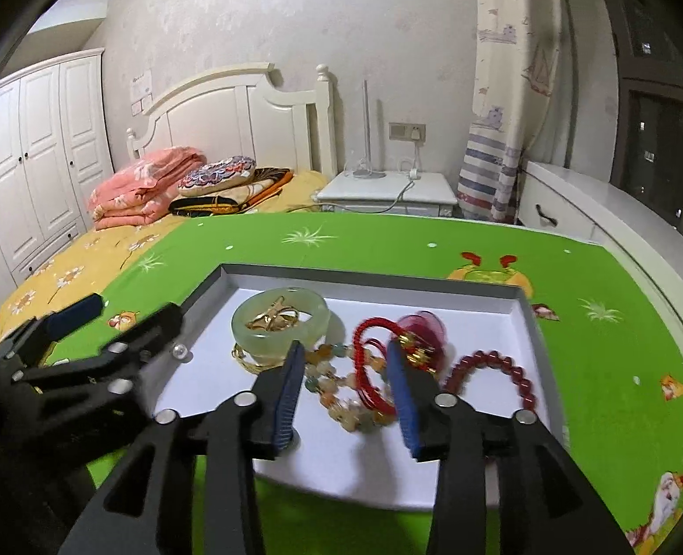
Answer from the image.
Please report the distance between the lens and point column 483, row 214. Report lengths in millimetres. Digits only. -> 890
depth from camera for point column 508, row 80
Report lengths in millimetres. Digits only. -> 616
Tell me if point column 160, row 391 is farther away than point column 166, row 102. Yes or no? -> No.
